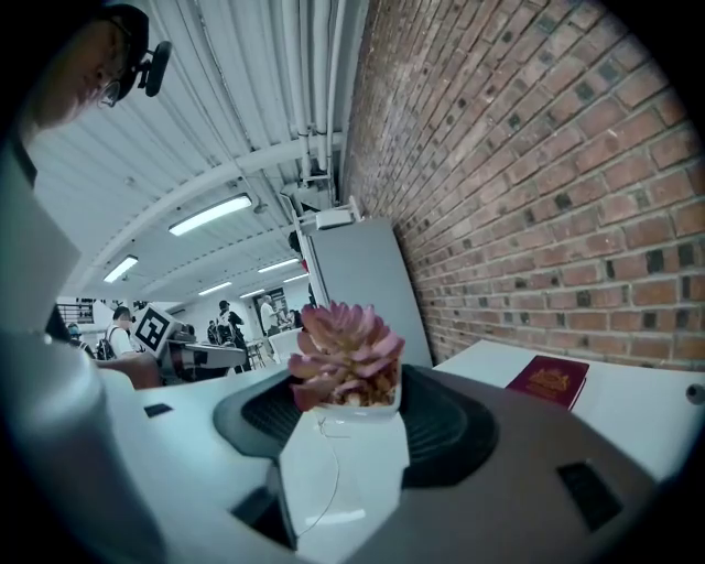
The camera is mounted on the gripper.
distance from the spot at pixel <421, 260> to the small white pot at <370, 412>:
95 centimetres
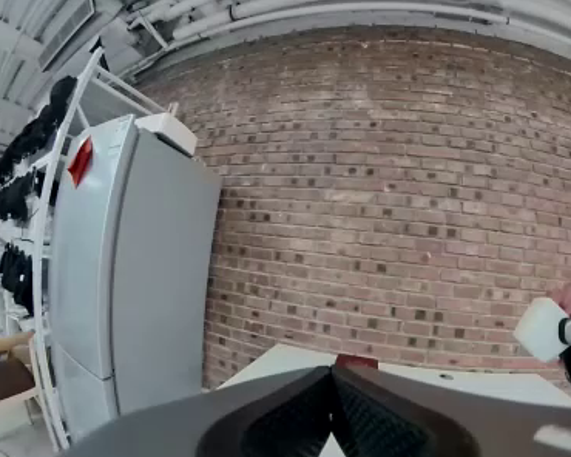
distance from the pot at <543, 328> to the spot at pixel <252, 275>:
109 centimetres
